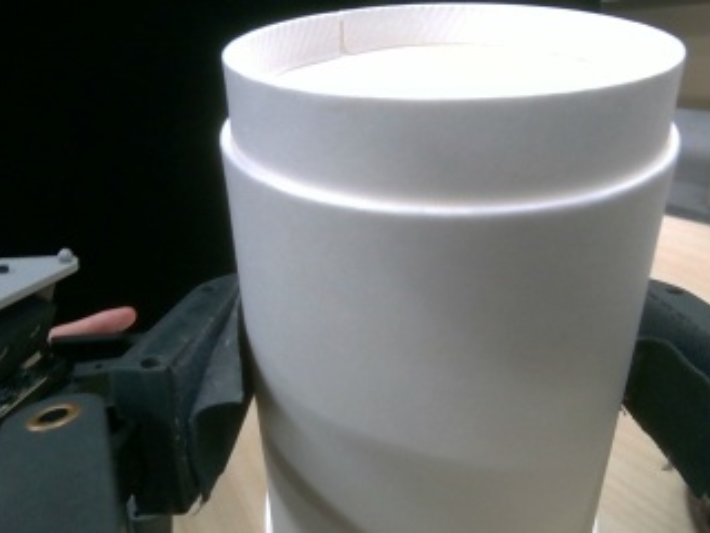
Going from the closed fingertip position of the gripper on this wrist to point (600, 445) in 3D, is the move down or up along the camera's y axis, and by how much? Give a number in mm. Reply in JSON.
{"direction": "down", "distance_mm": 20}

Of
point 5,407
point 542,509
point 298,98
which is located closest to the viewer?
point 298,98

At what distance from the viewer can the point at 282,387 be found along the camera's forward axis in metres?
0.071

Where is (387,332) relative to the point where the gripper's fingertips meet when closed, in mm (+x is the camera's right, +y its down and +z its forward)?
(-13, -1, -54)

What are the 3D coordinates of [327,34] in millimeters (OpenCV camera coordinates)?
(-5, -39, 81)

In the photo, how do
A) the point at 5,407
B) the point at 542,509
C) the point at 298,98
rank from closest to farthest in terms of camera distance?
1. the point at 298,98
2. the point at 542,509
3. the point at 5,407

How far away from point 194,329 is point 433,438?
40 millimetres

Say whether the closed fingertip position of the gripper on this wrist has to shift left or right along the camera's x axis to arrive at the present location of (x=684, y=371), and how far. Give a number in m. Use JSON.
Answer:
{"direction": "right", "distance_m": 0.036}

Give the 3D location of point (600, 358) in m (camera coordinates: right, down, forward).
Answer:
(0.033, 0.013, 0.063)

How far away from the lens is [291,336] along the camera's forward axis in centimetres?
6.5

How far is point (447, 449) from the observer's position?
6.4 cm

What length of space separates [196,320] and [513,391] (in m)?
0.050

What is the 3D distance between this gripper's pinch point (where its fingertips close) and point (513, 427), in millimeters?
51

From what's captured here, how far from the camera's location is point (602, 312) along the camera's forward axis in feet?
0.194

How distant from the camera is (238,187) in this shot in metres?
0.062

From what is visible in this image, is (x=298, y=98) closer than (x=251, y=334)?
Yes

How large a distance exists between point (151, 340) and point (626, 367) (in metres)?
0.072

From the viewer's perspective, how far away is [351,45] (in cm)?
8.4

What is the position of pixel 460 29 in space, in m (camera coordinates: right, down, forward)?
(0.019, -0.042, 0.083)

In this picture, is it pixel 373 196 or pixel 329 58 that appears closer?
pixel 373 196

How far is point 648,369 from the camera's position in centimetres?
8.1

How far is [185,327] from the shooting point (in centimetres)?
7.7

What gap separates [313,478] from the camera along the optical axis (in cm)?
7.5

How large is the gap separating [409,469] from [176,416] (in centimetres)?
3.3

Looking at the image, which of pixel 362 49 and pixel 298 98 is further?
pixel 362 49

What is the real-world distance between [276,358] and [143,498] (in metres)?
0.029
